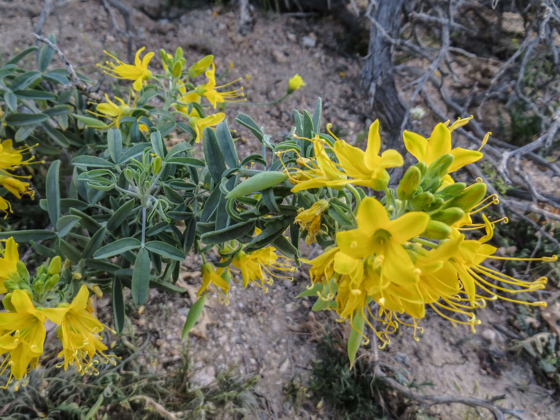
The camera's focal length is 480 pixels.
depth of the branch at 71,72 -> about 10.8 inches
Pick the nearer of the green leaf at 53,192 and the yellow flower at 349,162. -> the yellow flower
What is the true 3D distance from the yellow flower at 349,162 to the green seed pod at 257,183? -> about 1.4 inches
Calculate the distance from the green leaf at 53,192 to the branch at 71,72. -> about 2.9 inches
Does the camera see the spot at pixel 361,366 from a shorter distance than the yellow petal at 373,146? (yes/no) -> no
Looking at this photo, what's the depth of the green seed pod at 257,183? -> about 7.4 inches
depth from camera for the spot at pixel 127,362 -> about 13.1 inches
